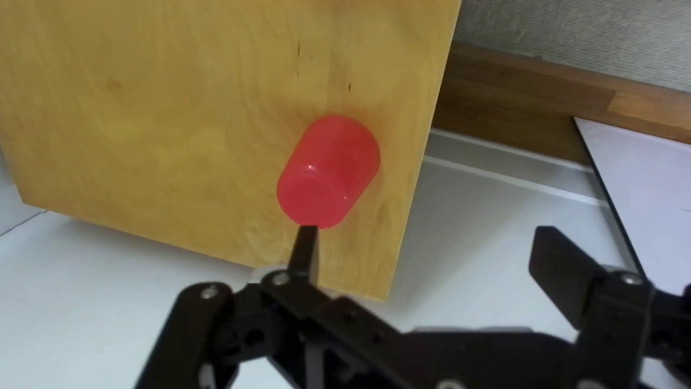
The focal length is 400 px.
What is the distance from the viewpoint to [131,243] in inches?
22.57

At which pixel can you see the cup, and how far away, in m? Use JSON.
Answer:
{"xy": [329, 170], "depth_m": 0.288}

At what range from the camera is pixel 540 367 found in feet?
0.275

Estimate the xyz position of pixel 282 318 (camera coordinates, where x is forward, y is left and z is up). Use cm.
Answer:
(10.8, 1.8, -3.4)

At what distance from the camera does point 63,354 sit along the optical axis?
17.13 inches

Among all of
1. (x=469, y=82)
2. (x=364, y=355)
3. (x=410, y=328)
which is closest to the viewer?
(x=364, y=355)

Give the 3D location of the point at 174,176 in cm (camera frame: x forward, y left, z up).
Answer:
(43.2, 18.9, 2.1)

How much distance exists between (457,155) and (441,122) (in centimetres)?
14.7

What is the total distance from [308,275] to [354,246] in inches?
11.25

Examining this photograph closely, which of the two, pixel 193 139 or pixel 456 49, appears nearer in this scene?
pixel 193 139

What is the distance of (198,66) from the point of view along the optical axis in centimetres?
35.7

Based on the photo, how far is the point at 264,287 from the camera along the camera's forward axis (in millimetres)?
110

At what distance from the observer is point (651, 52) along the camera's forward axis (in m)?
0.908

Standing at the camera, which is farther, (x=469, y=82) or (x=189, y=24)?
(x=469, y=82)

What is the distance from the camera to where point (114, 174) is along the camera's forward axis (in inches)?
17.86

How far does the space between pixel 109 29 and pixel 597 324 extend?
1.400 ft

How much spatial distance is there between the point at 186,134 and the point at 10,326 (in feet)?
1.024

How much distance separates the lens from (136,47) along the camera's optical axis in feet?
1.194
